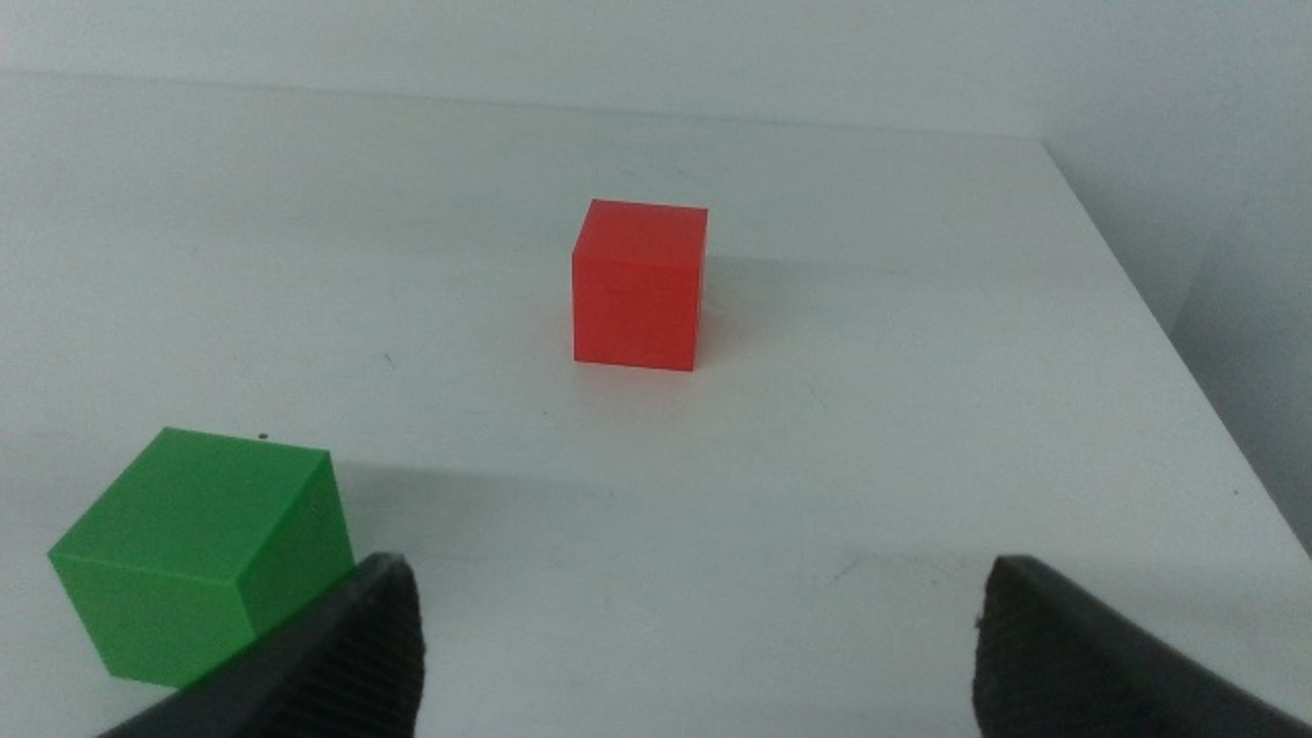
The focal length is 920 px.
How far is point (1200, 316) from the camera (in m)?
0.65
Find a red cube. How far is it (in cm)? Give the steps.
Location: (638, 283)
Edge pixels: (629, 364), (642, 203)
Apparent span = √((642 − 629)² + (364 − 203)²) = 162 px
Physical span ≈ 6.7 cm
Distance from the camera = focal length × physical span ÷ apparent span = 920 × 6.7 ÷ 162 = 38.0 cm
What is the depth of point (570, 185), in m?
0.53
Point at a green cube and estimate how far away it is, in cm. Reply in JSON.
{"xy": [201, 550], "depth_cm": 23.3}
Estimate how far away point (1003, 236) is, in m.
0.50
